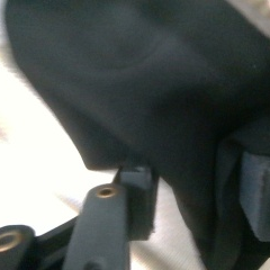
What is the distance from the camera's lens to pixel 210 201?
0.093 m

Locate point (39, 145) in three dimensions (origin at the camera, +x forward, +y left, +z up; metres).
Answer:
(0.146, 0.052, -0.006)

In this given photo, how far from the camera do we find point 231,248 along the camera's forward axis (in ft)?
0.299

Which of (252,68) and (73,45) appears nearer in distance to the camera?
(252,68)

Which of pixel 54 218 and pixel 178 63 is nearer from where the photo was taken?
pixel 178 63

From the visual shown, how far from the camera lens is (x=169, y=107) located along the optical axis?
0.092 meters

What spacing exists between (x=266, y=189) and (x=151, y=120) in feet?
0.156

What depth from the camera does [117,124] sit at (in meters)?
0.100

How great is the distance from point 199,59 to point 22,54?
89 mm

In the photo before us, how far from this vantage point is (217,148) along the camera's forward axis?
9.2cm

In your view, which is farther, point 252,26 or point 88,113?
point 88,113

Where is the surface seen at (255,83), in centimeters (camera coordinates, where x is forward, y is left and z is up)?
(8.2, -4.3, 1.8)

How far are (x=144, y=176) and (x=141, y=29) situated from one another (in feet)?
0.197

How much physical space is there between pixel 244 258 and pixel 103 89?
0.091 metres

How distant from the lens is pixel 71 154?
0.452ft

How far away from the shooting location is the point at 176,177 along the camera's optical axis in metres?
0.093

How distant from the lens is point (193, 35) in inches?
3.46
